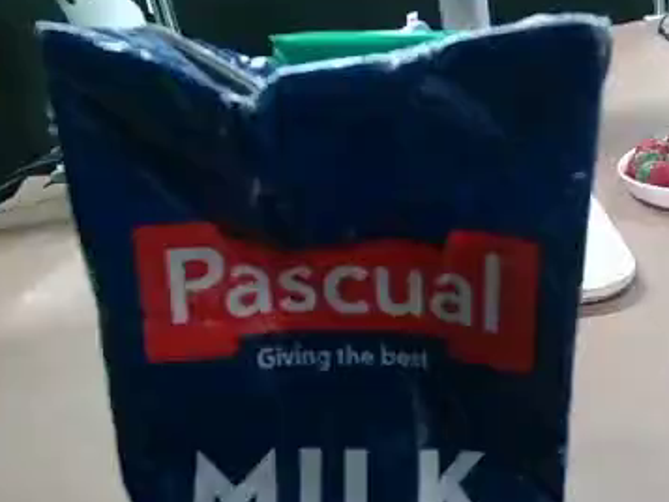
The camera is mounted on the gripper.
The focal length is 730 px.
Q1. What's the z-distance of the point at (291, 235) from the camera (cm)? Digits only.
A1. 8.2

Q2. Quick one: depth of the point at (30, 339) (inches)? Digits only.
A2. 23.5

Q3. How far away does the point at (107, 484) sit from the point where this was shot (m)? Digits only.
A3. 0.379

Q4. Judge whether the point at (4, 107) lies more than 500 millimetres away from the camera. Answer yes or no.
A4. Yes.

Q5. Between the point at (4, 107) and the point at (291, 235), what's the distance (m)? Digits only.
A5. 1.233

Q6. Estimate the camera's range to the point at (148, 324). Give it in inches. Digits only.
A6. 3.4

